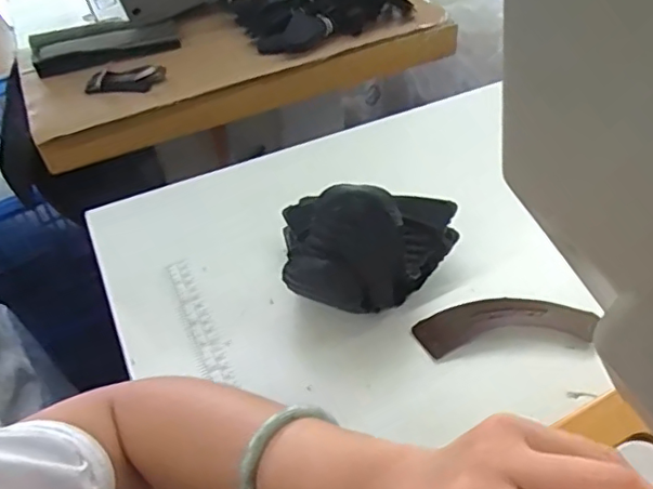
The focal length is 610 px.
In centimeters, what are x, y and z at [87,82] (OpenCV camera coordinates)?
(-28.2, -19.1, 74.7)

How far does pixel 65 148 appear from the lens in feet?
2.320

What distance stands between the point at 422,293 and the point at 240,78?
0.377 metres

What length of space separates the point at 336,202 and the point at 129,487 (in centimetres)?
22.2

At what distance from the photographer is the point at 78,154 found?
0.718 meters

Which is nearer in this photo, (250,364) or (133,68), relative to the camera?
(250,364)

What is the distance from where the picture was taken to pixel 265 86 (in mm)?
755

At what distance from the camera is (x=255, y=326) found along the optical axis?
503 millimetres

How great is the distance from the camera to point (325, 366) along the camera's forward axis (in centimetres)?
46.9

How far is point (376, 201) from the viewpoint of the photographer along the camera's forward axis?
0.433m

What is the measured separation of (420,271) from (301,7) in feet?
1.409

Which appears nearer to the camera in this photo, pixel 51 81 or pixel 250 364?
pixel 250 364

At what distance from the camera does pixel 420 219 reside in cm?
50.1

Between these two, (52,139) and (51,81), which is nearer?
(52,139)

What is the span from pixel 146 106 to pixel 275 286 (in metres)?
0.322

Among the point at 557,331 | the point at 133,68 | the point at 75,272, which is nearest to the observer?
the point at 557,331

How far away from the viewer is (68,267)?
0.990 meters

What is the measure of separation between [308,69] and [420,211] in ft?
1.100

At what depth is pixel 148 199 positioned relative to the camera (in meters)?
0.624

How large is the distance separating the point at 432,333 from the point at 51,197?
1.976 ft

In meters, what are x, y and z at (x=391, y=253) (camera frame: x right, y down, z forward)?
(0.047, 0.007, 0.439)

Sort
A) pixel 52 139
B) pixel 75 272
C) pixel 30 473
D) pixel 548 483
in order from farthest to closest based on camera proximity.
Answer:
pixel 75 272 → pixel 52 139 → pixel 30 473 → pixel 548 483

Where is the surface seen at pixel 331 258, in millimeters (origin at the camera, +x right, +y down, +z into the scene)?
(4, 10, 442)
